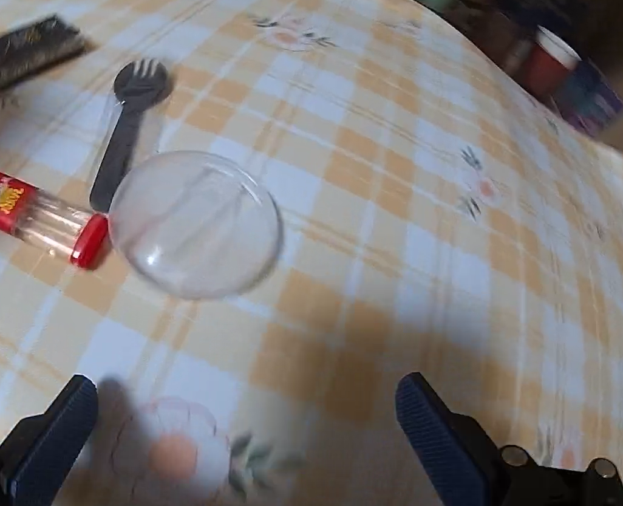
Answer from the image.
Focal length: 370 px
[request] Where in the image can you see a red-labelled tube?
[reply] [23, 211]
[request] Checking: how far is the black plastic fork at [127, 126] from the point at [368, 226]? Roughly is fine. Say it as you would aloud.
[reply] Thirteen centimetres.
